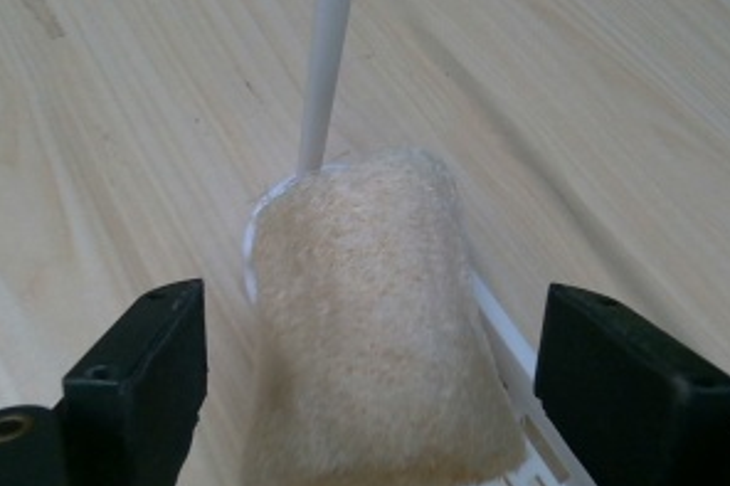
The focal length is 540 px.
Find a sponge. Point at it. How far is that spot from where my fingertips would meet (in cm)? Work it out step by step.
Where the fingertips would meet: pixel (362, 307), depth: about 11.2 cm
Sponge: pixel (383, 425), depth: about 10.7 cm
Ahead = object depth - fingertip depth = 10.7 - 11.2 = -0.5 cm
Right of the fingertips: about 0.4 cm
Down from the fingertips: about 2.3 cm
Total distance = sqrt(ahead^2 + right^2 + down^2) = sqrt((-0.5)^2 + 0.4^2 + 2.3^2) = 2.4 cm
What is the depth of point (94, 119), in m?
0.202
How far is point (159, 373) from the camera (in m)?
0.074
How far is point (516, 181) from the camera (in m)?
0.213
